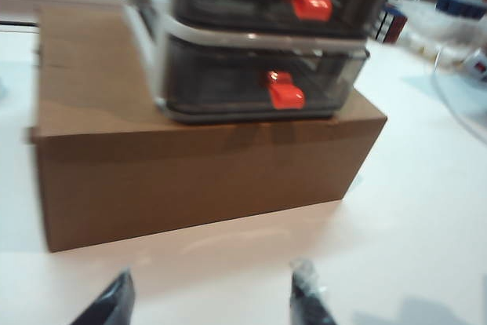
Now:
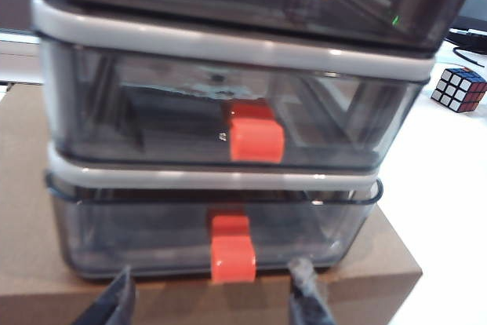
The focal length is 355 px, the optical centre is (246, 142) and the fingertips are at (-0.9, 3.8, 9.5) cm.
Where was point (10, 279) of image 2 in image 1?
[132, 123]
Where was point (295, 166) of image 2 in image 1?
[320, 34]
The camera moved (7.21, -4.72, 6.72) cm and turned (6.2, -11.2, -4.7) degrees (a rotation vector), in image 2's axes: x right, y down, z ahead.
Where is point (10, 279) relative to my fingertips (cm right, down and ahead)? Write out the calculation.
Same point in image 1: (132, 123)
Lens distortion: small
Without the rotation = (132, 123) rotated by (-6.2, 11.2, 4.7) degrees = (205, 155)
Disparity in x = 205 - 10 = 195 px
Pixels from centre = 205 - 246 = -41 px
Depth = (focal length * move right - pixels from centre * move ahead) / disparity = (355 * 7.21 - (-41) * 6.72) / 195 = (2559.55 - (-275.52)) / 195 = 2835.07 / 195 = 14.5 cm
Right of the camera = (x - centre x) * depth / focal length = (10 - 246) * 14.5 / 355 = -9.6 cm
Down from the camera = (y - centre y) * depth / focal length = (279 - 142) * 14.5 / 355 = 5.6 cm
Offset = (right, down, depth) - fingertips = (-9.6, 5.6, 14.5) - (-0.9, 3.8, 9.5) = (-8.7, 1.8, 5.0) cm
Would closing now pinch that exact spot? no
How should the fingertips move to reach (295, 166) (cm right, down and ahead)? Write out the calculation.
Same point in image 1: (320, 34)
Lens distortion: small
Without the rotation = (320, 34) rotated by (-6.2, 11.2, 4.7) degrees = (401, 79)
Disparity in x = 401 - 295 = 106 px
Pixels from centre = 401 - 246 = 155 px
Depth = (focal length * move right - pixels from centre * move ahead) / disparity = (355 * 7.21 - 155 * 6.72) / 106 = (2559.55 - 1041.6) / 106 = 1517.95 / 106 = 14.3 cm
Right of the camera = (x - centre x) * depth / focal length = (295 - 246) * 14.3 / 355 = 2.0 cm
Down from the camera = (y - centre y) * depth / focal length = (166 - 142) * 14.3 / 355 = 1.0 cm
Offset = (right, down, depth) - fingertips = (2.0, 1.0, 14.3) - (-0.9, 3.8, 9.5) = (2.9, -2.8, 4.8) cm
Would closing now pinch that exact spot? no
